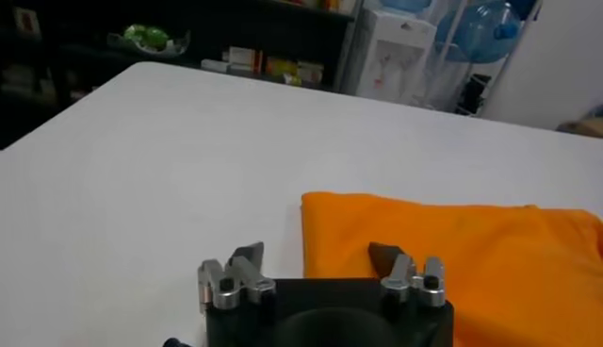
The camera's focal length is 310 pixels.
camera depth of the spot at pixel (17,296) (centimeters): 18.2
the spot at pixel (42,146) camera range (centimeters): 29.8
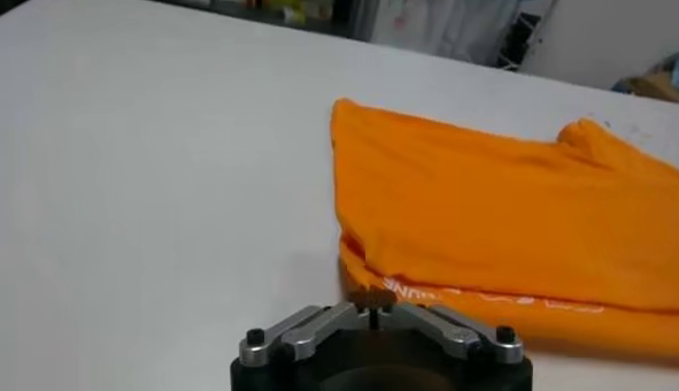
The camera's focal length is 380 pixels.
camera depth of the spot at pixel (26,79) (centimeters): 38.2
the spot at pixel (121,128) camera range (centimeters): 35.6
